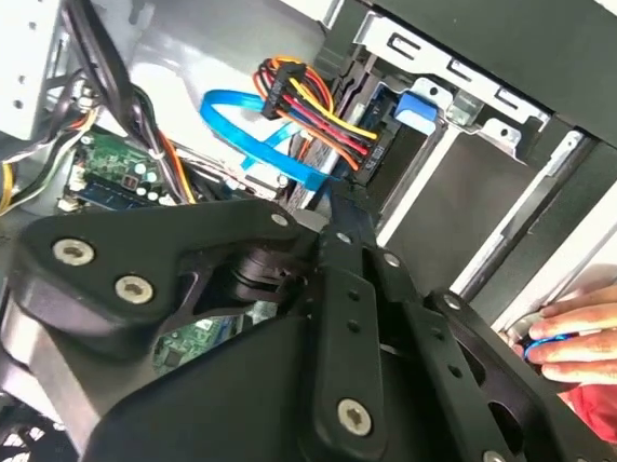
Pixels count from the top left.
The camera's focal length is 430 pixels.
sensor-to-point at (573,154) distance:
171 millimetres
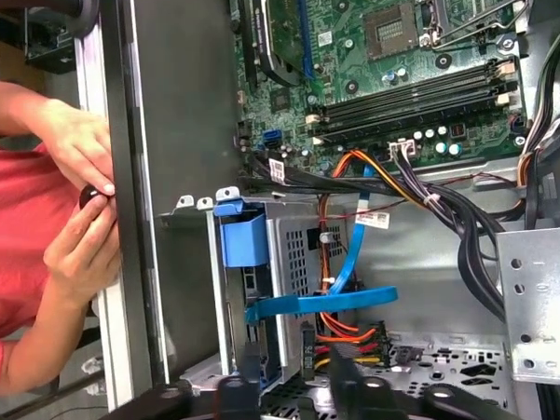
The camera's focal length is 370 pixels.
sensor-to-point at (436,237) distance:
315 millimetres
